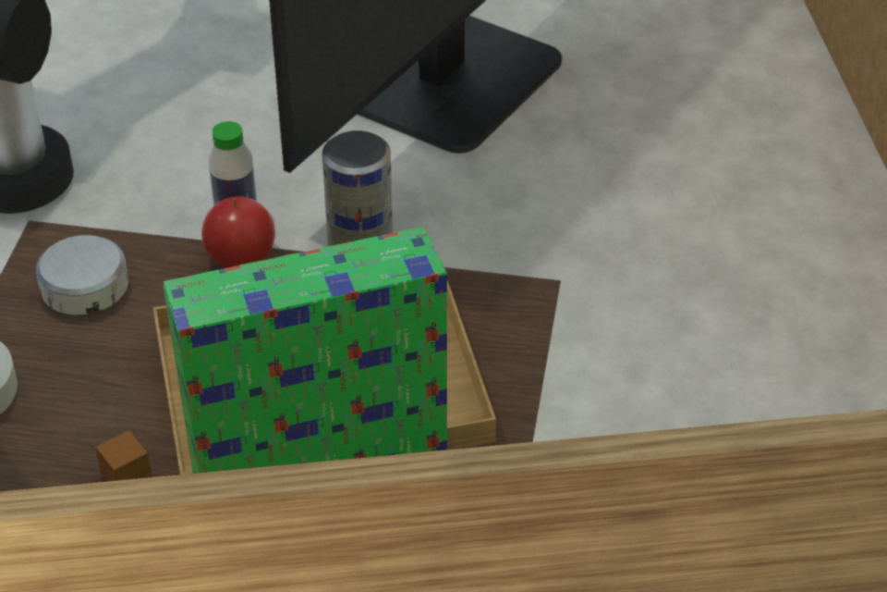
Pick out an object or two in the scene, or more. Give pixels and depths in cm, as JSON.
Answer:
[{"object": "bottle", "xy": [230, 164], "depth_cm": 167.7}, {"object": "cube", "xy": [123, 459], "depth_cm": 146.6}]

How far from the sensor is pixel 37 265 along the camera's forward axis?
1.645 metres

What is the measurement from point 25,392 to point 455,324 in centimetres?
40.3

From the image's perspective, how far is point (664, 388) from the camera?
157.2 cm

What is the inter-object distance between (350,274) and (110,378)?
0.417 metres

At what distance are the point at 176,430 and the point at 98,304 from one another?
0.203 metres

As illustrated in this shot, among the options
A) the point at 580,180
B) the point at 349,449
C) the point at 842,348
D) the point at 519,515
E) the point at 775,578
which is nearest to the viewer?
the point at 519,515

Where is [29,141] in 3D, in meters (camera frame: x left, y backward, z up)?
(0.420, -1.729, 0.156)

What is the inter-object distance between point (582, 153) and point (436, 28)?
0.671ft

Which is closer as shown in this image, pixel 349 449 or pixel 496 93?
pixel 349 449

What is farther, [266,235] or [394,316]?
[266,235]

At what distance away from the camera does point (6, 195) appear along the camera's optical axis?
1.730m

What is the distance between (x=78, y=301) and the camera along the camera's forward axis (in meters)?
1.623

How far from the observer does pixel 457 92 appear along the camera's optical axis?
1883 millimetres

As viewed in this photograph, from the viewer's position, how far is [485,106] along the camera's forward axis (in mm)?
1865

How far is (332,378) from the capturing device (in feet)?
4.235

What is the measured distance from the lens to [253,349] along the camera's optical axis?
124.4 cm

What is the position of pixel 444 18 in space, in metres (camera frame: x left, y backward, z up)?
(-0.001, -1.825, 0.296)
